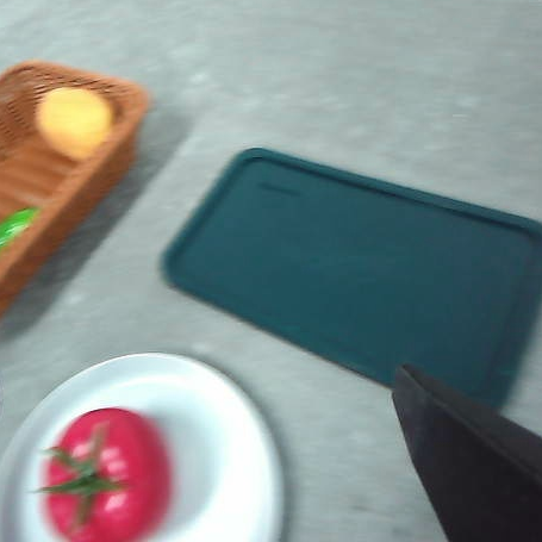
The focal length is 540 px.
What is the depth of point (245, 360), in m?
0.387
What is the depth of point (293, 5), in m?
0.627
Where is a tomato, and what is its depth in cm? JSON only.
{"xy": [103, 472], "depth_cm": 30.2}
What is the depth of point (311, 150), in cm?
48.8
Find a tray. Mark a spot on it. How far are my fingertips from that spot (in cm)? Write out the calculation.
Where the fingertips would meet: pixel (199, 383), depth ~ 12.3 cm
Tray: pixel (363, 268), depth ~ 40.3 cm
Forward = object depth - fingertip depth = 40.3 - 12.3 = 28.0 cm
Right of the fingertips ~ 12.5 cm
Down from the fingertips ~ -1.9 cm
Total distance = sqrt(forward**2 + right**2 + down**2) = sqrt(28.0**2 + 12.5**2 + (-1.9)**2) = 30.7 cm
